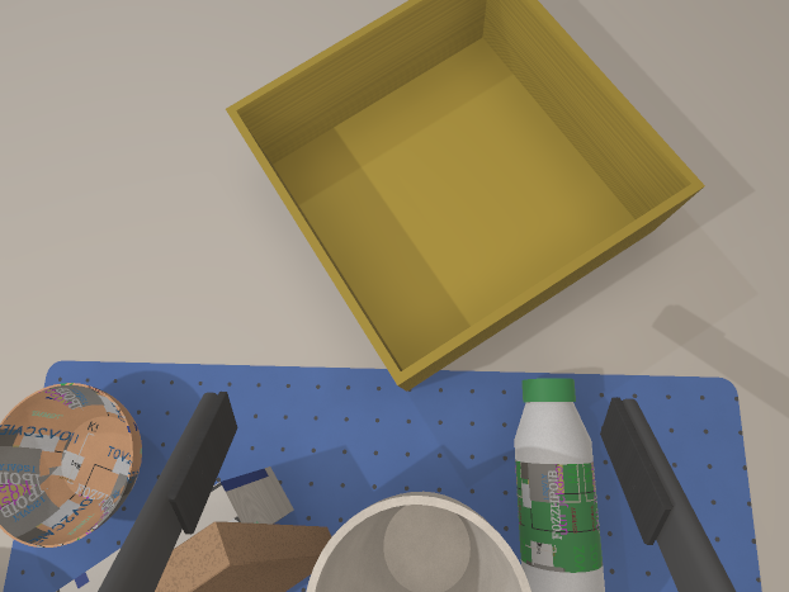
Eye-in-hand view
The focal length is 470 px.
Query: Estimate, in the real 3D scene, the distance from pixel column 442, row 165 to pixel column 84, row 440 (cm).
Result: 30.3 cm
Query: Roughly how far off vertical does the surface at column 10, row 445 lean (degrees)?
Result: 21°
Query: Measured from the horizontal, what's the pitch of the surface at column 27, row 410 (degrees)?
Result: 74°
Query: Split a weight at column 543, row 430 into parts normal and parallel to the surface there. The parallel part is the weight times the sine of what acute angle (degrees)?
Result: 32°
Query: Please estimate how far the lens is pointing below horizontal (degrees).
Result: 75°
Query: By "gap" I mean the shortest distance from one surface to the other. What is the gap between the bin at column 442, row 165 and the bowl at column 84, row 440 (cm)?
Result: 14.4 cm
